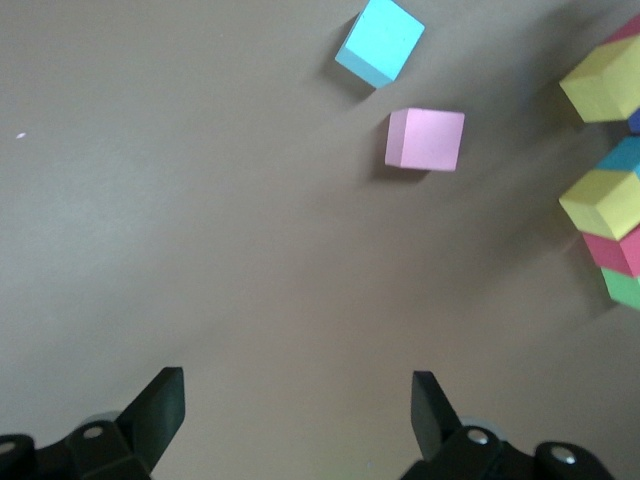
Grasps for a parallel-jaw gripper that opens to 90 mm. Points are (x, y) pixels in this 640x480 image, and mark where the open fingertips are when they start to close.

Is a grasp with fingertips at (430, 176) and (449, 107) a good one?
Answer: Yes

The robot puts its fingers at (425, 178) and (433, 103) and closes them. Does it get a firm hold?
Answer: Yes

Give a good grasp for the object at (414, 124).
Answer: [[415, 174], [426, 106]]

